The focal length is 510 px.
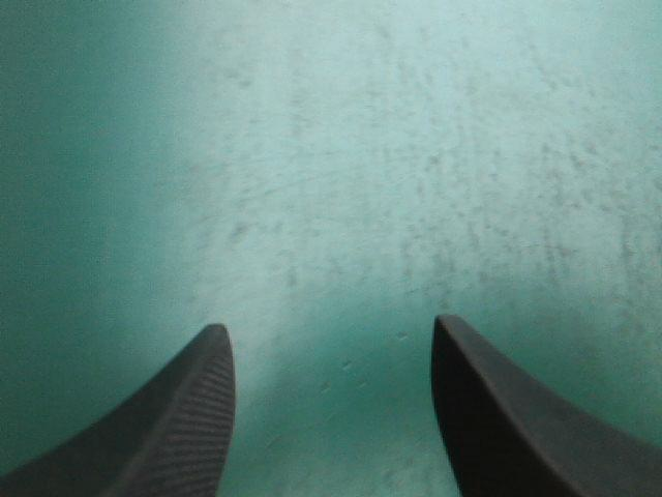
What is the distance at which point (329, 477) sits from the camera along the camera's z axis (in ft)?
0.724

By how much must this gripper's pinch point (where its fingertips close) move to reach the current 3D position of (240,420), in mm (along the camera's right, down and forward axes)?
(-38, 53, 99)

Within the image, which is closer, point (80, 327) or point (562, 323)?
point (80, 327)

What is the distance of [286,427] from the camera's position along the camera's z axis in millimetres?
223

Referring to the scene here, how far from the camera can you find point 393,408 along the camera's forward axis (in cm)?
23.7

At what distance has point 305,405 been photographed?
0.228 m

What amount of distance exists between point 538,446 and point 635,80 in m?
0.352

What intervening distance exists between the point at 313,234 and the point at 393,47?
130 mm

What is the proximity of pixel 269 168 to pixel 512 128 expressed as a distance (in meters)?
0.151

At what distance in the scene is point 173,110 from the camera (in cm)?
25.8

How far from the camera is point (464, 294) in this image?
0.870 feet

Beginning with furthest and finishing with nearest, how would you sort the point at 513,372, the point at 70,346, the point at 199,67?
1. the point at 199,67
2. the point at 70,346
3. the point at 513,372

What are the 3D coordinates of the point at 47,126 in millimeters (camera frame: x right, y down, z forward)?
(-129, -45, 239)

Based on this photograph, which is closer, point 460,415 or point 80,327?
point 460,415

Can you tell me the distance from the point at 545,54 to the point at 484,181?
0.108 m

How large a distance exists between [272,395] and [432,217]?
12.3cm

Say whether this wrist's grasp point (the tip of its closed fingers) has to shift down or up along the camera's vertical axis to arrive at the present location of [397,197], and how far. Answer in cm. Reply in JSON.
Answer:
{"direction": "up", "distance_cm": 4.5}

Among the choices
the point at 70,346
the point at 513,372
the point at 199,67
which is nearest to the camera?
the point at 513,372

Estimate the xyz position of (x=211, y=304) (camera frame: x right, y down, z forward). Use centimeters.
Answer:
(-5.2, 3.7, 23.1)

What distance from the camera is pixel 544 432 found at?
0.072 metres

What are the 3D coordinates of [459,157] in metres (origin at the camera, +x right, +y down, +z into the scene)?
(0.076, -0.037, 0.292)

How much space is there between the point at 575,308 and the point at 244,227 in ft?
0.600

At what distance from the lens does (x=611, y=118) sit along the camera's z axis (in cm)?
32.9

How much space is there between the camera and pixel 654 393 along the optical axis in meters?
0.276

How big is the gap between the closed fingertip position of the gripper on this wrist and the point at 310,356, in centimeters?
11.9

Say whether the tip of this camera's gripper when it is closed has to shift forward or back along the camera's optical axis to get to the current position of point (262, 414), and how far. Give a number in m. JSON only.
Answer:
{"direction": "forward", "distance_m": 0.102}
